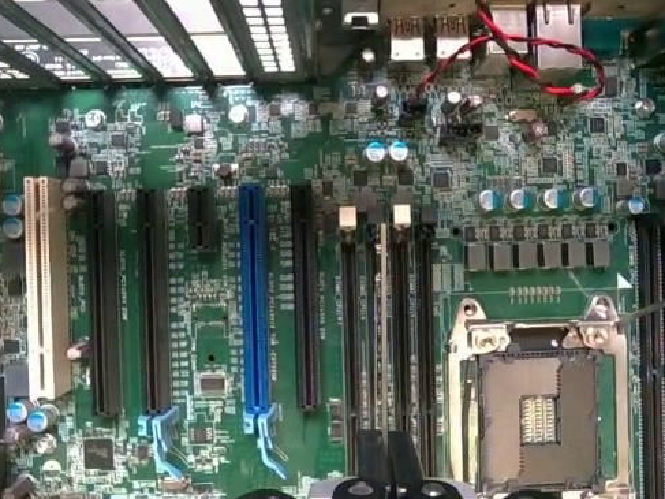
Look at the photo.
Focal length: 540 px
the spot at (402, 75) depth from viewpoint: 22.3 centimeters
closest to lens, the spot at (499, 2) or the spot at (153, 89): The spot at (499, 2)
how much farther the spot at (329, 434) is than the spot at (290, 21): 6.0 centimeters
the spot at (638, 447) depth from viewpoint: 22.4 centimeters
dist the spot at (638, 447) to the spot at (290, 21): 21.9 centimeters
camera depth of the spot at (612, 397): 22.3 centimeters
